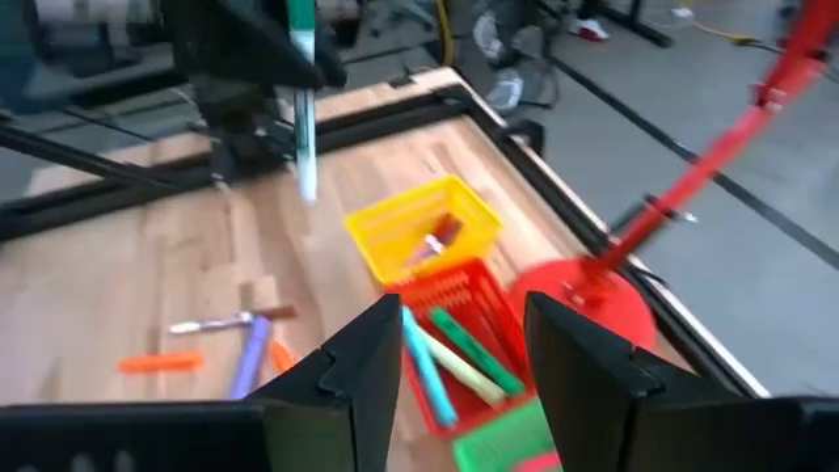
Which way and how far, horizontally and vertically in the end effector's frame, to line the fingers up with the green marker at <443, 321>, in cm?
Go 0.5 centimetres to the right and 18.0 centimetres down.
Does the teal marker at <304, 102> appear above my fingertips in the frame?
Yep.
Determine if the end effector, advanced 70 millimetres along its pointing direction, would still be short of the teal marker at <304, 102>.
yep
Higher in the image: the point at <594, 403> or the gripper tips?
In the image, the gripper tips appear higher than the point at <594, 403>.
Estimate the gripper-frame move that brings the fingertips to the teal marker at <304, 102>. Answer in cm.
The TCP reaches the teal marker at <304, 102> after a tool-frame translation of 7.2 centimetres to the left, 4.4 centimetres up and 12.1 centimetres forward.
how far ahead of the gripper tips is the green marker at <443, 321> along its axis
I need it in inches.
Close to 11.0 inches.
